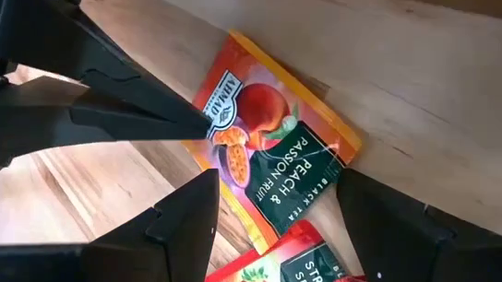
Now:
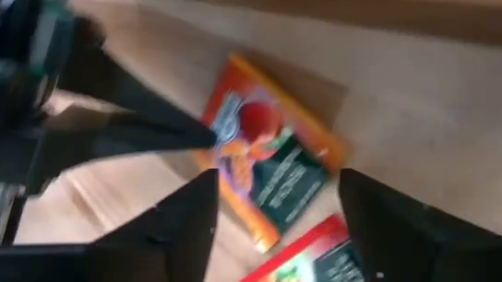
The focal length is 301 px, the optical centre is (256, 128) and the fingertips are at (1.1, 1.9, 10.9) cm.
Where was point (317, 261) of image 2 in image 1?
[285, 264]
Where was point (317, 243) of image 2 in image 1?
[287, 247]
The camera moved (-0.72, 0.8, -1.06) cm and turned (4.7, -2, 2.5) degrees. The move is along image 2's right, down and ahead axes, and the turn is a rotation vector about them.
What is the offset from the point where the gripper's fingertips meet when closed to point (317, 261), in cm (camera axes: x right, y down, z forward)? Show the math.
Same point in image 1: (285, 264)
Lens distortion: small
Without the rotation = (285, 264) rotated by (-4.7, 2, -2.5) degrees = (304, 294)
Disparity in y = 294 - 261 = 33 px
Pixels from centre = 294 - 128 = 166 px
Depth = (focal length * move down - pixels from centre * move ahead) / disparity = (301 * 0.8 - 166 * (-1.06)) / 33 = (240.8 - (-175.96)) / 33 = 416.76 / 33 = 12.6 cm
Right of the camera = (x - centre x) * depth / focal length = (317 - 256) * 12.6 / 301 = 2.6 cm
Down from the camera = (y - centre y) * depth / focal length = (261 - 128) * 12.6 / 301 = 5.6 cm
From the fingertips = (right, down, depth) - fingertips = (2.6, 5.6, 12.6) - (1.1, 1.9, 10.9) = (1.5, 3.7, 1.7) cm
Would closing now pinch that exact spot? no
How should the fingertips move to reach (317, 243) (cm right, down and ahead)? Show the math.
Same point in image 1: (287, 247)
Lens distortion: small
Without the rotation = (287, 247) rotated by (-4.7, 2, -2.5) degrees = (305, 275)
Disparity in y = 275 - 243 = 32 px
Pixels from centre = 275 - 128 = 147 px
Depth = (focal length * move down - pixels from centre * move ahead) / disparity = (301 * 0.8 - 147 * (-1.06)) / 32 = (240.8 - (-155.82)) / 32 = 396.62 / 32 = 12.4 cm
Right of the camera = (x - centre x) * depth / focal length = (317 - 256) * 12.4 / 301 = 2.5 cm
Down from the camera = (y - centre y) * depth / focal length = (243 - 128) * 12.4 / 301 = 4.7 cm
From the fingertips = (right, down, depth) - fingertips = (2.5, 4.7, 12.4) - (1.1, 1.9, 10.9) = (1.4, 2.8, 1.5) cm
Would closing now pinch that exact spot? no
